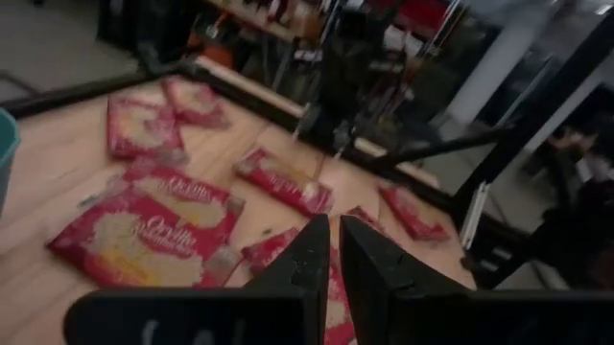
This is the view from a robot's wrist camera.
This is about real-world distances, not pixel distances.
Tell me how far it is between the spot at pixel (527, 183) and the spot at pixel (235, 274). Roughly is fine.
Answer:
approximately 6.02 metres
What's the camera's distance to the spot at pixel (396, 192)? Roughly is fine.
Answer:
approximately 0.70 metres
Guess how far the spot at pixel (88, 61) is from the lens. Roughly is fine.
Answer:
approximately 2.62 metres
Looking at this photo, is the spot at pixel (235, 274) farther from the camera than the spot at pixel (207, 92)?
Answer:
no
